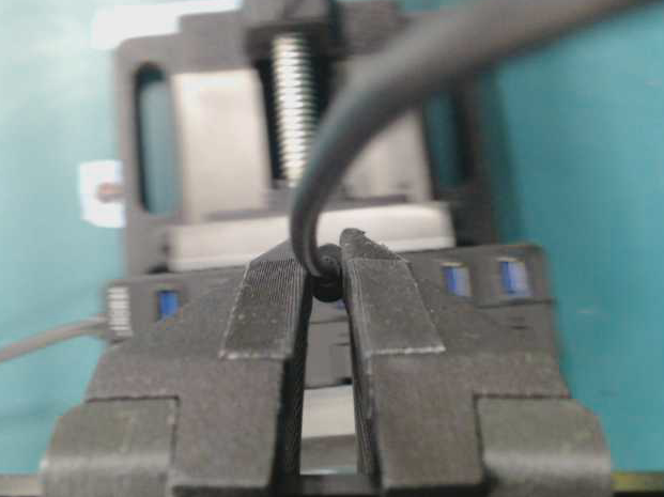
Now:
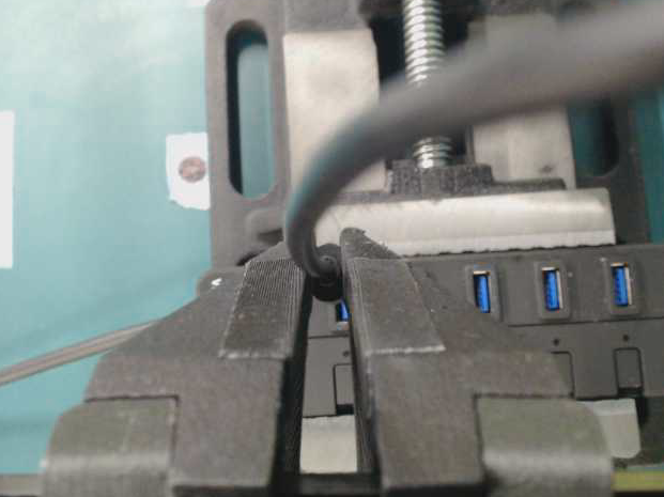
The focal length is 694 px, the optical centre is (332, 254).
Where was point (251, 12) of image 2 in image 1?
[153, 54]
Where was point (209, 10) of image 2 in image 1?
[117, 52]
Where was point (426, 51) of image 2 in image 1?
[298, 90]
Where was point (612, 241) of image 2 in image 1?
[452, 245]
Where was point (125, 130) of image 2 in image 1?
[43, 159]
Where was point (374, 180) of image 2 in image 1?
[253, 199]
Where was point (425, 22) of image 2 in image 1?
[296, 65]
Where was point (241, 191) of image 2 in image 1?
[148, 210]
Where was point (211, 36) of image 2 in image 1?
[119, 75]
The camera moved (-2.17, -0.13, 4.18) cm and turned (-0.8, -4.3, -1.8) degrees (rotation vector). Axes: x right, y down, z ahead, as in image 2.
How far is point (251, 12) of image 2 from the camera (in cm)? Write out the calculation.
Same point in image 1: (153, 54)
Lens distortion: small
With the camera's turn undone = (153, 54) rotated by (0.8, 4.3, 1.8) degrees = (213, 42)
Disparity in x = 213 - 251 = -38 px
Pixels from centre = 213 - 332 = -119 px
Depth = (focal length * move right - pixels from centre * move ahead) / disparity = (694 * (-2.17) - (-119) * 4.18) / (-38) = (-1505.98 - (-497.42)) / (-38) = -1008.56 / (-38) = 26.5 cm
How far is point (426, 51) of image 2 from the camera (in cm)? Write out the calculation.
Same point in image 1: (298, 90)
Lens distortion: small
With the camera's turn undone = (298, 90) rotated by (0.8, 4.3, 1.8) degrees = (355, 80)
Disparity in x = 355 - 426 = -71 px
Pixels from centre = 355 - 332 = 23 px
Depth = (focal length * move right - pixels from centre * move ahead) / disparity = (694 * (-2.17) - 23 * 4.18) / (-71) = (-1505.98 - 96.14) / (-71) = -1602.12 / (-71) = 22.6 cm
